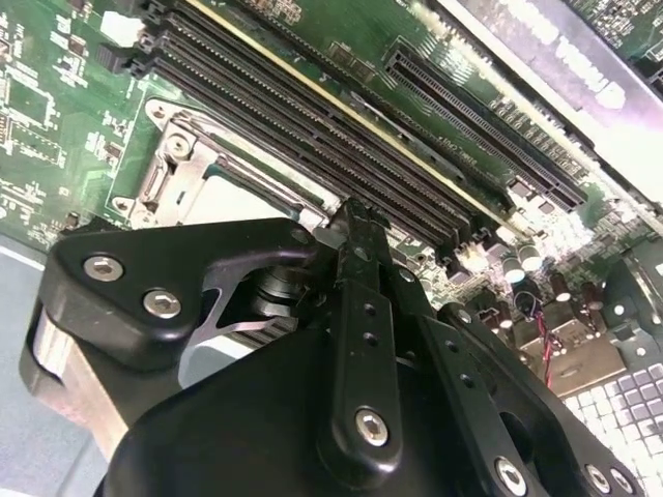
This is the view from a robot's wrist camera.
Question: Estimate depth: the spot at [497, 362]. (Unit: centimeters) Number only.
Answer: 10.1

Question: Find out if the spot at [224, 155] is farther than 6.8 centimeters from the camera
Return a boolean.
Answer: true

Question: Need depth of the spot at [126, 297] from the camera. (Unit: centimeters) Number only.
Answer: 6.8

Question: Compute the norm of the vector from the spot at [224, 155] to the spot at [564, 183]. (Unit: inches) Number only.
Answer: 5.0

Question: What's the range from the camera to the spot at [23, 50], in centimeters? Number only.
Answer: 14.6

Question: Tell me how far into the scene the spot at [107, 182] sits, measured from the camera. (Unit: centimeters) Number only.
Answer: 18.1

